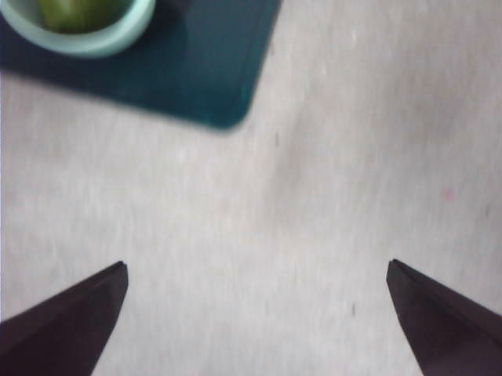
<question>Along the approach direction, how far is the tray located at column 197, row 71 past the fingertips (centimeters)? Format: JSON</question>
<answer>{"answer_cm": 23}</answer>
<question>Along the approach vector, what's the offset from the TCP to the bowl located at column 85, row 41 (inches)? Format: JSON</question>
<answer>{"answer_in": 7}</answer>
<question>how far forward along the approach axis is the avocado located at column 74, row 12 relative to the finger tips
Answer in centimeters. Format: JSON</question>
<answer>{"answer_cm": 20}</answer>
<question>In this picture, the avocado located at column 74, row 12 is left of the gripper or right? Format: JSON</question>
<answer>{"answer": "left"}</answer>
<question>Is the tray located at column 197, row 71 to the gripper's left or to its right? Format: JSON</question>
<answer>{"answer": "left"}</answer>
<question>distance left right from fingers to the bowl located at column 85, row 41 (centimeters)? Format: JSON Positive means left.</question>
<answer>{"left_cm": 13}</answer>
